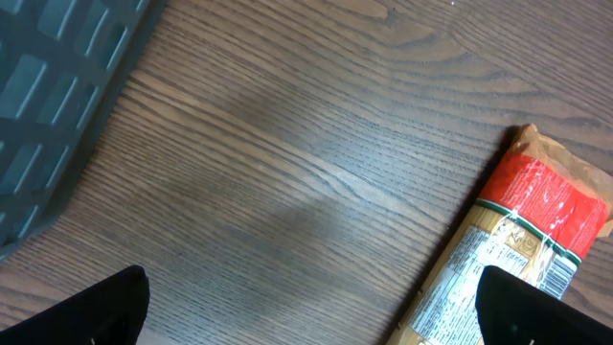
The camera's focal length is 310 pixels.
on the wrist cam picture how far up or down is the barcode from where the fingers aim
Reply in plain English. In the gripper's own frame, the barcode's up/down displacement from the approach line is 8.6 cm down.
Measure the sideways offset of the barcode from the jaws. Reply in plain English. The off-center distance of the barcode from the gripper centerline is 16.6 cm right.
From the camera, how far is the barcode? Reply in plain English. The distance from the camera to the barcode comes out to 20.6 cm.
